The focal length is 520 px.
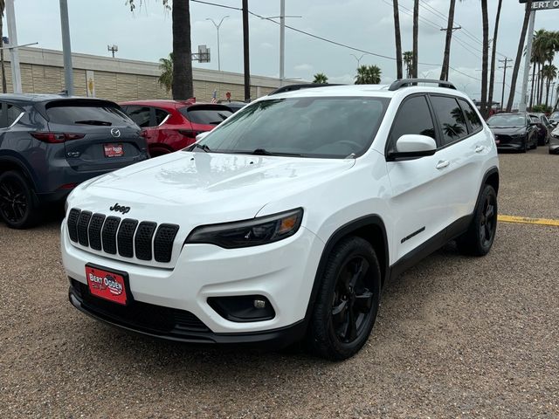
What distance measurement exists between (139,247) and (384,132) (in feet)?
6.07

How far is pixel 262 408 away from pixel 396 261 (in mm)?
1395

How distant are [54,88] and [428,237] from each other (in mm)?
34875

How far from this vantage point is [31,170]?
5934mm

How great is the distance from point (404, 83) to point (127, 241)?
269 centimetres

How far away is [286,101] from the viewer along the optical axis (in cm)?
428

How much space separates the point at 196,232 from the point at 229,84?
158ft

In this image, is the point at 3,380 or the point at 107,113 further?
the point at 107,113

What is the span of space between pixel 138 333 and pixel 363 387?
1262 mm

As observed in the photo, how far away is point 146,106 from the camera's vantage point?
28.9 feet

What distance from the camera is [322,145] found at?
3619mm

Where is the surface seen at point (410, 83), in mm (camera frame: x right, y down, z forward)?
(1098, -1062, 4379)

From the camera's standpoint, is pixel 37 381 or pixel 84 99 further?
pixel 84 99

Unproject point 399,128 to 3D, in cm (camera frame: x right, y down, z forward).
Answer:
(87, -59, 377)

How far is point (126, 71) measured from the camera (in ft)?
129

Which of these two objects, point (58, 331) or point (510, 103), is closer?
point (58, 331)

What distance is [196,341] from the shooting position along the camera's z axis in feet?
8.54

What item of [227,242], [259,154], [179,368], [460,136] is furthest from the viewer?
[460,136]

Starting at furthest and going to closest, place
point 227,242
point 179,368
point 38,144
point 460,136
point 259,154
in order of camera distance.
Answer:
point 38,144
point 460,136
point 259,154
point 179,368
point 227,242

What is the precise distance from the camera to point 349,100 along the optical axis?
156 inches

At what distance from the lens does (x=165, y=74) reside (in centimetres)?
4288

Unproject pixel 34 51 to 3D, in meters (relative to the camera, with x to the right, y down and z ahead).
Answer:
(-15.27, -9.88, 32.44)

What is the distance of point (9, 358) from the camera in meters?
3.23
